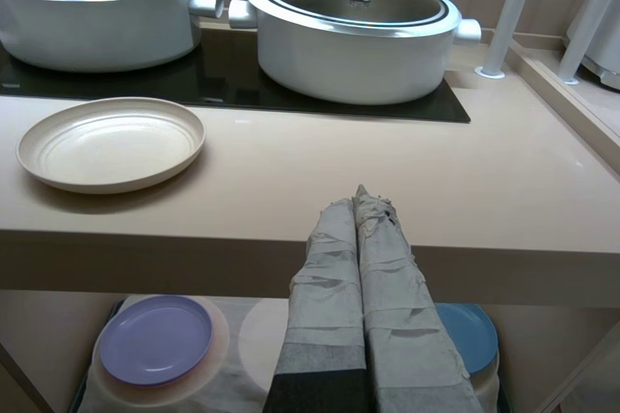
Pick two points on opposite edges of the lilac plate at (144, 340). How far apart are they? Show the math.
Physical span ~ 19.2 cm
Edges: (101, 340), (211, 340)
Span in pixels = 211 - 101 = 110 px
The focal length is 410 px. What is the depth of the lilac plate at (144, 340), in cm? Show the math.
Distance = focal length * physical span / span in pixels = 410 * 19.2 / 110 = 71.6 cm
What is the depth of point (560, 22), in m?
0.91
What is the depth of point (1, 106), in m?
0.53
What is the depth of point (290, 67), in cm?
59.4
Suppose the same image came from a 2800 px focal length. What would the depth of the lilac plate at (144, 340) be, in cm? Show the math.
Distance = focal length * physical span / span in pixels = 2800 * 19.2 / 110 = 488.7 cm
